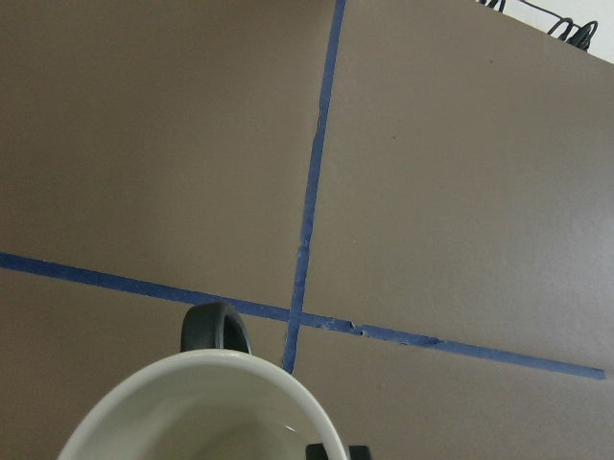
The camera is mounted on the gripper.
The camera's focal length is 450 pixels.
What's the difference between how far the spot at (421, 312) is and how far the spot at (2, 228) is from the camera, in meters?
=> The range offset of the spot at (421, 312) beyond the spot at (2, 228) is 0.086 m.
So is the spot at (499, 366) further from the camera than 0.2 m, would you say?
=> Yes
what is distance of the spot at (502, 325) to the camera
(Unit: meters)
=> The spot at (502, 325) has a depth from the camera of 0.409 m.
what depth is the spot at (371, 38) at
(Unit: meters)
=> The spot at (371, 38) lies at roughly 0.446 m from the camera.
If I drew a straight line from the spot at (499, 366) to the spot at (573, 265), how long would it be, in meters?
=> The segment joining the spot at (499, 366) and the spot at (573, 265) has a length of 0.144 m.
